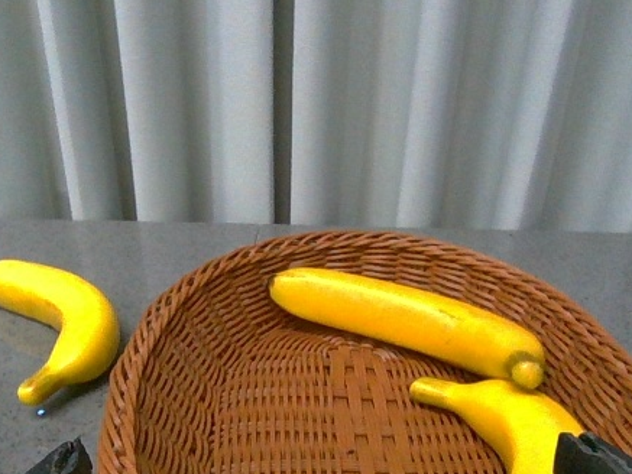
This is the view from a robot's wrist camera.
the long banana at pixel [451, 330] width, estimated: 1.5 inches
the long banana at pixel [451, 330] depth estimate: 13.5 inches
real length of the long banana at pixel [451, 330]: 6.8 inches
